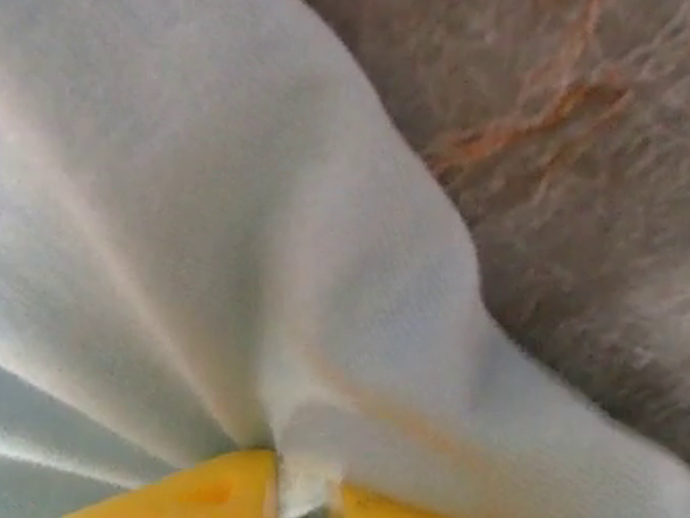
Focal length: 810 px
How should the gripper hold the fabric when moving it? Pinch a fold and lift gently.
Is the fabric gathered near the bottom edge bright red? No, it's a pale, whitish colour.
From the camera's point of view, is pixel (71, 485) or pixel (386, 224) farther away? pixel (71, 485)
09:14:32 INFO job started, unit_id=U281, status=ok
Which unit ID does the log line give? The unit ID in the log line is U281.
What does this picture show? A pale, folded cloth lies over a fuzzy brownish-grey surface with orange streaks, with yellow gripper fingers at the bottom edge.
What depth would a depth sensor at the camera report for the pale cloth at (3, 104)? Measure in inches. 2.5 inches
